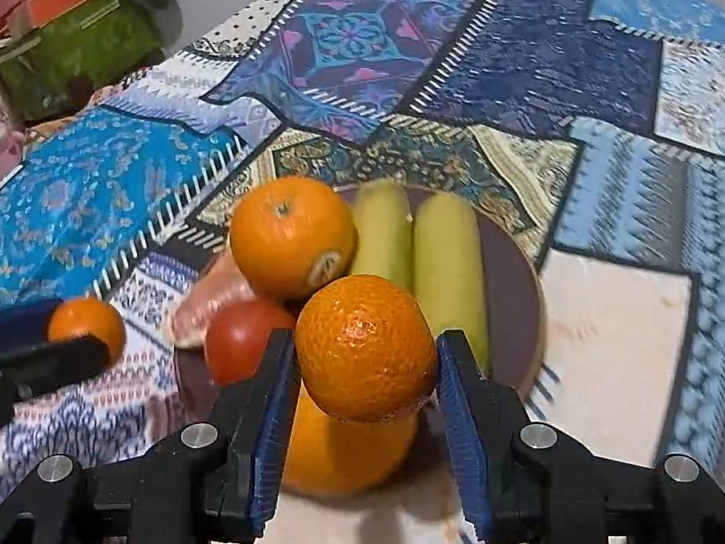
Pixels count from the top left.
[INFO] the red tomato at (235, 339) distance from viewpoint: 8.2 inches
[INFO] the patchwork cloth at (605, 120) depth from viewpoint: 13.4 inches
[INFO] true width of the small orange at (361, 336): 1.2 inches
